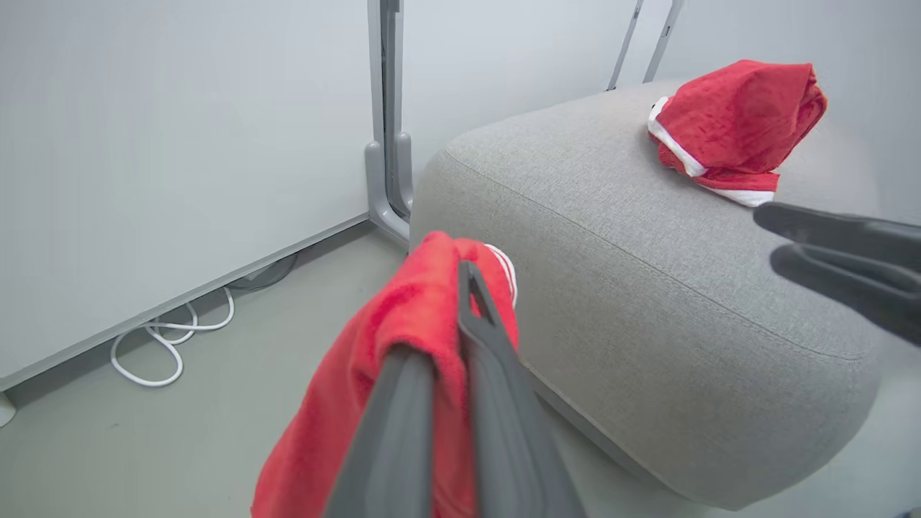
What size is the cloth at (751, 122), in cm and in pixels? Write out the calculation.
True size ≈ 13.2 cm
Edge pixels: (686, 84), (793, 147)
Apparent size = √((793 − 686)² + (147 − 84)²) = 124 px
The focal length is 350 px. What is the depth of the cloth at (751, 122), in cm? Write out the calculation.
Depth = focal length × true size ÷ apparent size = 350 × 13.2 ÷ 124 = 37.3 cm
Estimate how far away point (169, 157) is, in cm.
47.1
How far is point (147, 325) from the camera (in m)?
0.591
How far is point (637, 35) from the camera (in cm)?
130.6
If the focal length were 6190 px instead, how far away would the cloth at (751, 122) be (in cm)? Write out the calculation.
Depth = focal length × true size ÷ apparent size = 6190 × 13.2 ÷ 124 = 658.9 cm
